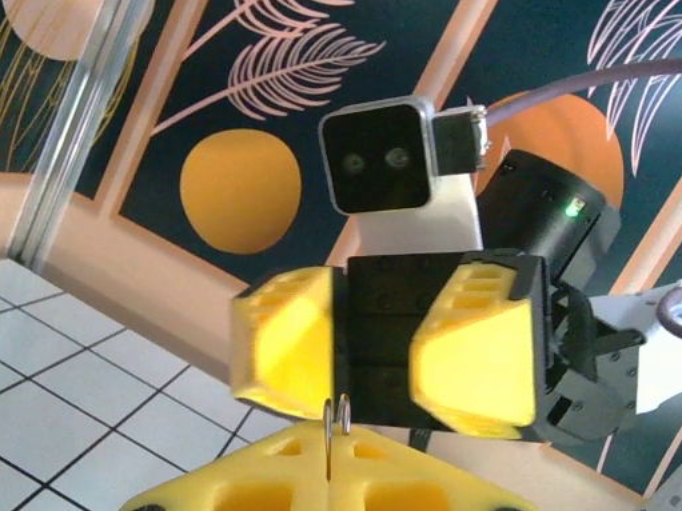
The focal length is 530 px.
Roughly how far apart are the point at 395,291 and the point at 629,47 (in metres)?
0.631

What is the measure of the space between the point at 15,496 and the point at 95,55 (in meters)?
0.578

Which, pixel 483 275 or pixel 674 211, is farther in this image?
pixel 674 211

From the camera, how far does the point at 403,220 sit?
0.708ft

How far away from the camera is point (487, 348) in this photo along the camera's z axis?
0.439 ft

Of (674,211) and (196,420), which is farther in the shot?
(674,211)

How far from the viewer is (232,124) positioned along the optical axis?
733 millimetres

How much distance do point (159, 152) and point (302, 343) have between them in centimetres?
65.2

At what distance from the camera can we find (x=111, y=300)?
0.774 meters

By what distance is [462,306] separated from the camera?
151mm

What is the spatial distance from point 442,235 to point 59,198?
0.714m

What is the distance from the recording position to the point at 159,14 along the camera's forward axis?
72.1 cm

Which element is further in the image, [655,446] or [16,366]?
[655,446]

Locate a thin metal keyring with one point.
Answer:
[339,419]

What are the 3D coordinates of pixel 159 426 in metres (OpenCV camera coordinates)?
(-0.189, 0.178, 0.538)

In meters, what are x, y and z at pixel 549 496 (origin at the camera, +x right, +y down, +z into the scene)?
(0.291, 0.339, 0.746)

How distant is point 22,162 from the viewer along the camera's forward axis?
69.6 centimetres

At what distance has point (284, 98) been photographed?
28.38 inches
